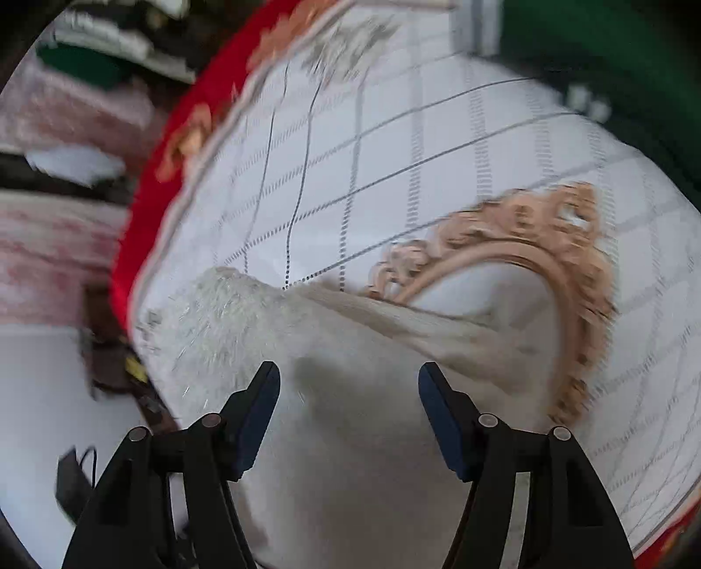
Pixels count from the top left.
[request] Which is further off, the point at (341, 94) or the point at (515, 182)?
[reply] the point at (341, 94)
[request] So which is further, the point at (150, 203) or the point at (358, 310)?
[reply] the point at (150, 203)
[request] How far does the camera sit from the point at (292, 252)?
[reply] 25.7 cm
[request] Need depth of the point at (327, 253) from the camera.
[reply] 23.5 cm
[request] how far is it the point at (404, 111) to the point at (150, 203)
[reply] 51.3 cm
